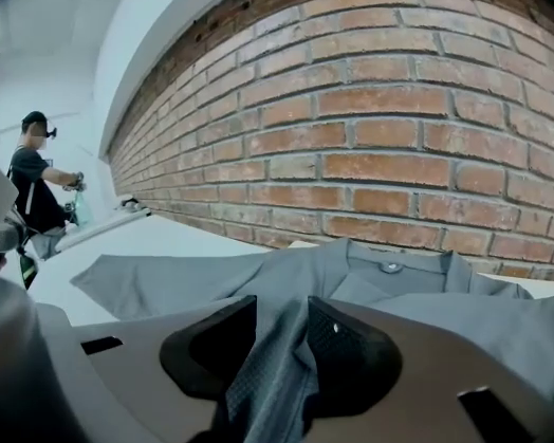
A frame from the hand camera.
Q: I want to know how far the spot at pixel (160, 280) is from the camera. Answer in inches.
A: approximately 9.6 inches
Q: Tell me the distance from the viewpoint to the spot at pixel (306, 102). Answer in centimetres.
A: approximately 26.2 centimetres
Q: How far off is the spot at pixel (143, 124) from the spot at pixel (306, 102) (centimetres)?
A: approximately 89.0 centimetres
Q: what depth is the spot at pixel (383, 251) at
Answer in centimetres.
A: approximately 28.3 centimetres
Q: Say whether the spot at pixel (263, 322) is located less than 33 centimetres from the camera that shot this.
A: yes
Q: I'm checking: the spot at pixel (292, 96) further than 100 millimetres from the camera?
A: yes
